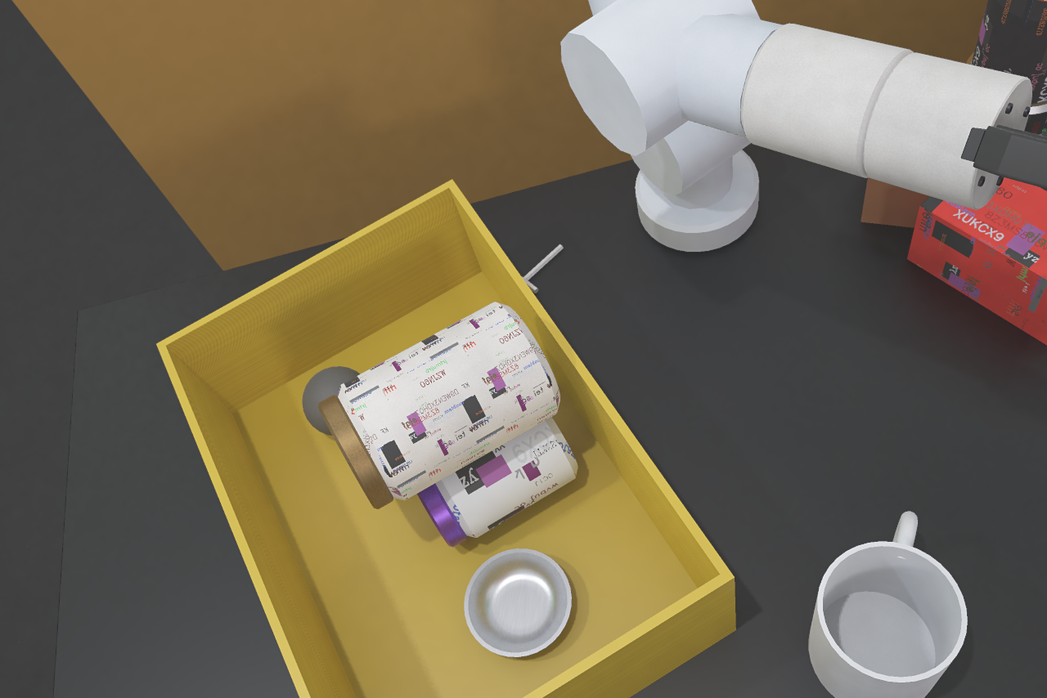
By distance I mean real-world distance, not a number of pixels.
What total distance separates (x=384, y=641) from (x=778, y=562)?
0.954 feet

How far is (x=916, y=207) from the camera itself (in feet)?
2.649

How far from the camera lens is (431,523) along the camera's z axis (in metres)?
0.775

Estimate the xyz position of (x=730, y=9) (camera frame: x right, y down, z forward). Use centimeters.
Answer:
(11.1, -18.3, 54.1)

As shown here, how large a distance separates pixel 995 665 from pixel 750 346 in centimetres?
28.6

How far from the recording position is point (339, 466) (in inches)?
32.10

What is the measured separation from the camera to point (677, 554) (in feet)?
2.341

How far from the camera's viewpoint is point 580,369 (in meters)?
0.684

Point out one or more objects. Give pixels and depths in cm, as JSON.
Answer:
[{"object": "bowl", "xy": [518, 602], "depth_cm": 72.7}, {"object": "hex key", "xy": [540, 267], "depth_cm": 87.7}]

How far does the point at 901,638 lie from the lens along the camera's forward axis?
668 millimetres

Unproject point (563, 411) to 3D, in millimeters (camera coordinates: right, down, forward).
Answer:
(32, 50, 802)

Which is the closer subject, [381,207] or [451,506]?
[451,506]

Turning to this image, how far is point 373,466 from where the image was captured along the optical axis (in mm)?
639

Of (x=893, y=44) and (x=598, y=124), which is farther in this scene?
(x=893, y=44)

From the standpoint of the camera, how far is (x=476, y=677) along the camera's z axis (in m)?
0.709

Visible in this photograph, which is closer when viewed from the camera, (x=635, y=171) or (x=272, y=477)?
(x=272, y=477)

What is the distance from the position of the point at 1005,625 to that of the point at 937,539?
6.9cm

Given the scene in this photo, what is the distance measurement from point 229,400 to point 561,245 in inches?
12.35
